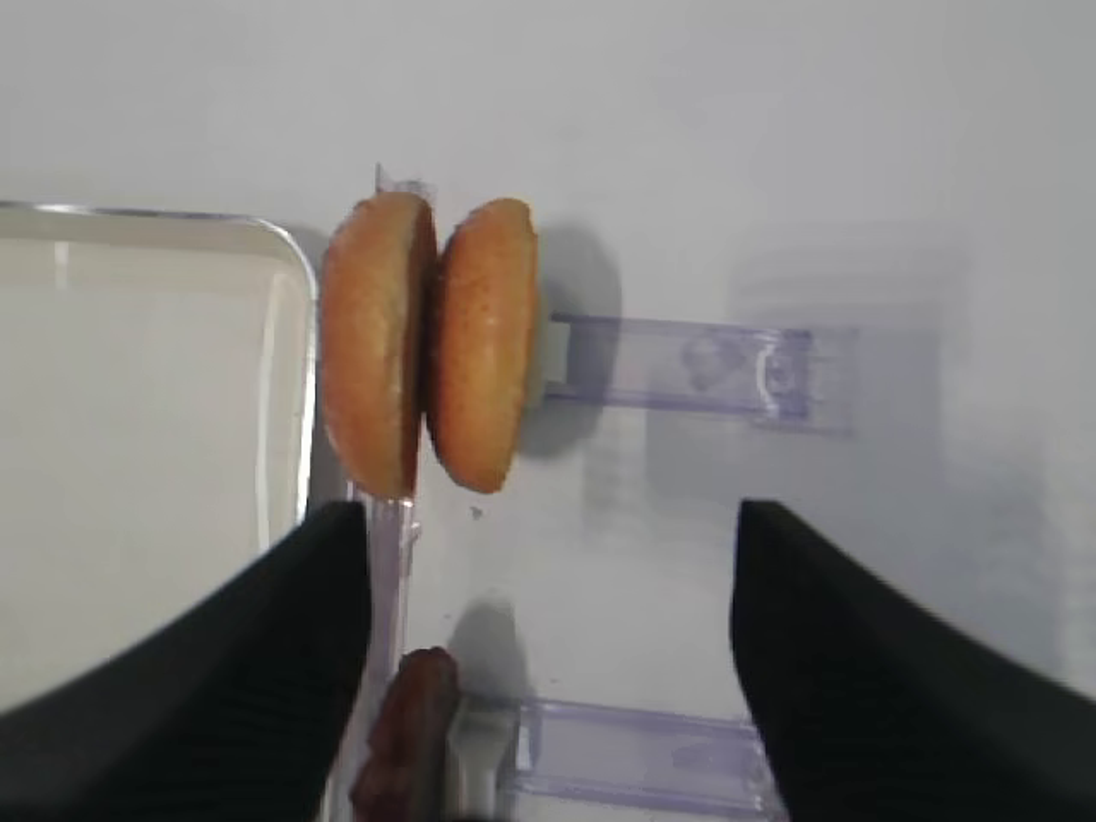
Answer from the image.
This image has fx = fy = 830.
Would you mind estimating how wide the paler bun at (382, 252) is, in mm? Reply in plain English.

Edge to edge, the paler bun at (382, 252) spans 26 millimeters.

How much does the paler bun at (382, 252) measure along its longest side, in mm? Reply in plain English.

The object referred to as the paler bun at (382, 252) is roughly 84 millimeters long.

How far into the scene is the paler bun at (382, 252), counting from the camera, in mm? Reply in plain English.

The z-distance from the camera to the paler bun at (382, 252) is 219 millimeters.

